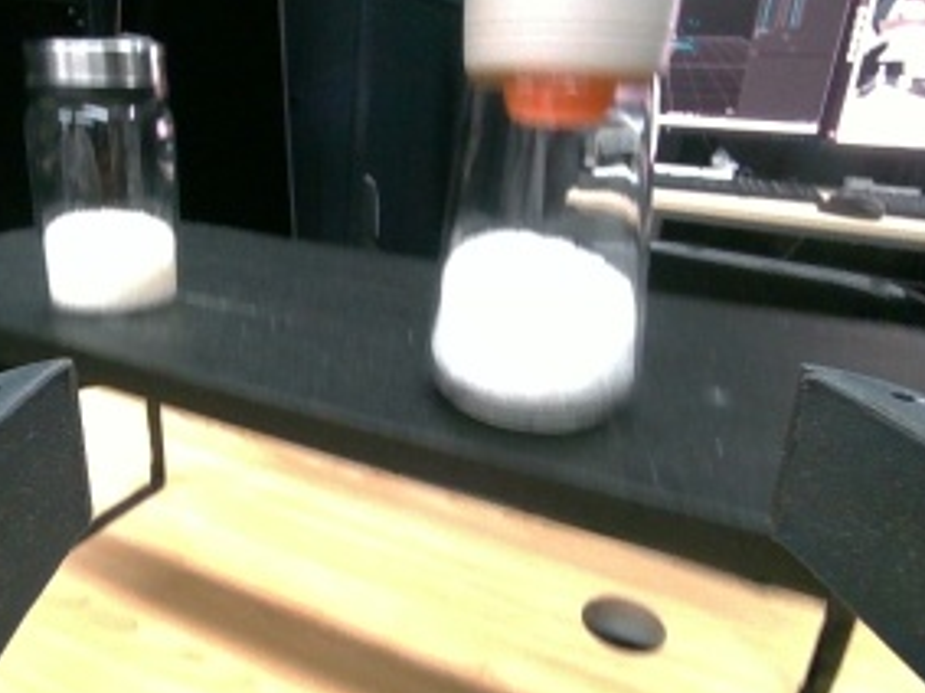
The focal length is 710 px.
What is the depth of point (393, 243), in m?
2.115
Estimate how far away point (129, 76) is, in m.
0.276
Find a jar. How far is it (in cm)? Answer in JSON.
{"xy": [99, 125], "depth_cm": 27.4}
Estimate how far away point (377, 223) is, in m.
1.907
